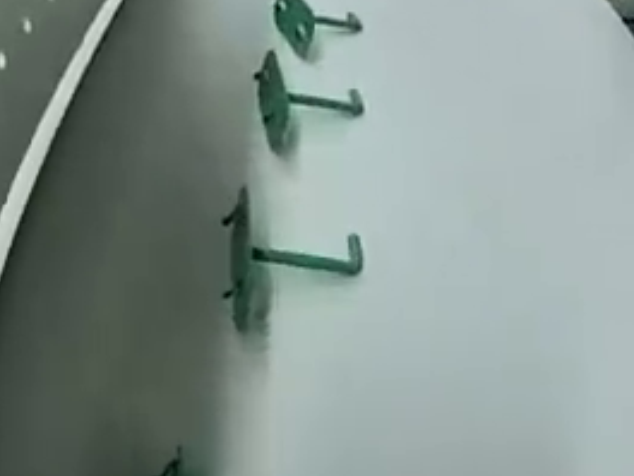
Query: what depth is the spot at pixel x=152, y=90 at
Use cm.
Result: About 21.2 centimetres.
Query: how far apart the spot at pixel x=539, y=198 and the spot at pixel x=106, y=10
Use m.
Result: ~0.233 metres
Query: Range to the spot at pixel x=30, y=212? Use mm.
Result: Roughly 169 millimetres.
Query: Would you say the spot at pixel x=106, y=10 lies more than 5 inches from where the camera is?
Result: Yep.
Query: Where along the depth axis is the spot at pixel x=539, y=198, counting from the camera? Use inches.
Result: The spot at pixel x=539, y=198 sits about 7.8 inches away.
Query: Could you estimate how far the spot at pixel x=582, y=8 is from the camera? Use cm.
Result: I'd say 32.4 centimetres.
